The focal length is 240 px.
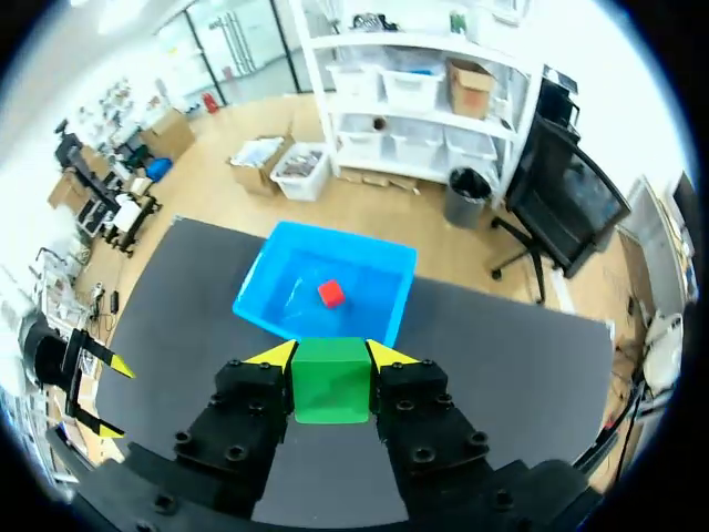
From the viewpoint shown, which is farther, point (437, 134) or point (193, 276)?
point (437, 134)

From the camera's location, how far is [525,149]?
0.82 metres

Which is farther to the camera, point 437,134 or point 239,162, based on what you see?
point 239,162

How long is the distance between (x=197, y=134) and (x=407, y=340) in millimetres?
3741

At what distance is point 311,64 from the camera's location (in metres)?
0.91

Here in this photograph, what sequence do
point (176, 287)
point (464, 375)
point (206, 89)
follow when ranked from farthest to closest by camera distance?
point (206, 89) > point (176, 287) > point (464, 375)

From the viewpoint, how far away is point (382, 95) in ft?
3.36

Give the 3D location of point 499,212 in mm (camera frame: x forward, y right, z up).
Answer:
(1238, 1012, 299)

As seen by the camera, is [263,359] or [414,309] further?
[414,309]

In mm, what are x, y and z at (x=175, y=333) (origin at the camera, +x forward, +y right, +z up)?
(370, -335, -150)

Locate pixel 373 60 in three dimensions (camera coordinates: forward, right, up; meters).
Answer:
(0.954, 0.183, 1.113)

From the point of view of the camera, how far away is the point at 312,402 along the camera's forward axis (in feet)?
0.29

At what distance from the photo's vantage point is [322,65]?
1.77 meters

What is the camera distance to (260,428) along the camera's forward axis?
0.06 m

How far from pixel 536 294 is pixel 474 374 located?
1.10 m

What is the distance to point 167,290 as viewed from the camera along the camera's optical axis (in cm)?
42.5

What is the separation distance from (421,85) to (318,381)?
3.729 feet

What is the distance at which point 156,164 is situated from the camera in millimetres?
2197

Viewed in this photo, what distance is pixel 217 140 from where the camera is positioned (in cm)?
230.1

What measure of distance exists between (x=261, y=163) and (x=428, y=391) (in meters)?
1.57

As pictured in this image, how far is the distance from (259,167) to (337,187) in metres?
0.54

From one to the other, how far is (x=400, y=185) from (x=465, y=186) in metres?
0.42

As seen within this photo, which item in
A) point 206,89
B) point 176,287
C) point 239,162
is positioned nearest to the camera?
point 176,287
